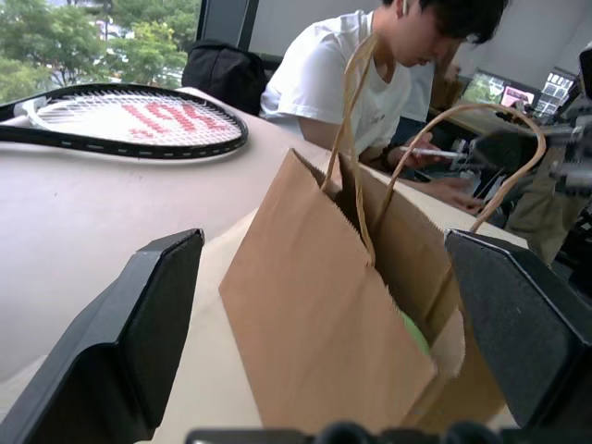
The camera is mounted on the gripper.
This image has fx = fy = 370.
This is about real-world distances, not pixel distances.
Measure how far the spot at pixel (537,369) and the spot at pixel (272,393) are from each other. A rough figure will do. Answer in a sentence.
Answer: It comes to 20 cm.
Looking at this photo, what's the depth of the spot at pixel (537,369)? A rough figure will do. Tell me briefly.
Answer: Maybe 7 cm.
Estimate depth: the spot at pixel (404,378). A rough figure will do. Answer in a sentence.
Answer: That's 16 cm.
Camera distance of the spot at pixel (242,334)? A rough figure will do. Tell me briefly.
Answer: Around 28 cm.
